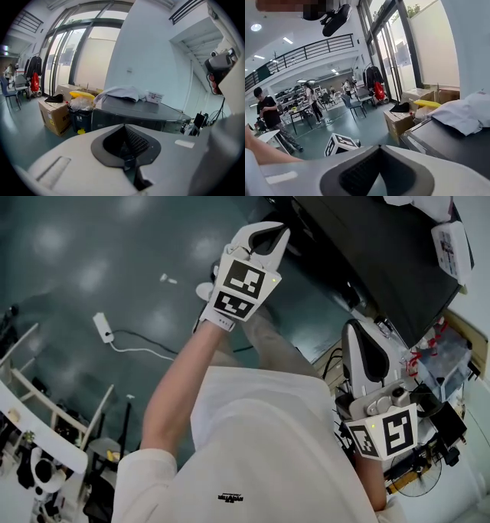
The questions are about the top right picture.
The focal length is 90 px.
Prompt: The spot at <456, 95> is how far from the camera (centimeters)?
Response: 97.5 centimeters

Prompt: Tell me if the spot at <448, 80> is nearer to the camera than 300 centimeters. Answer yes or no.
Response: yes

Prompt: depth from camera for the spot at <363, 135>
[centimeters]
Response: 187.7 centimeters

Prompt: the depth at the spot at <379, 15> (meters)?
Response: 1.910 meters

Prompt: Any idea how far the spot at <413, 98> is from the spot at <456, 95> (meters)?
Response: 0.643 meters

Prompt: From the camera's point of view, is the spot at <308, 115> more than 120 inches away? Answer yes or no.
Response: yes

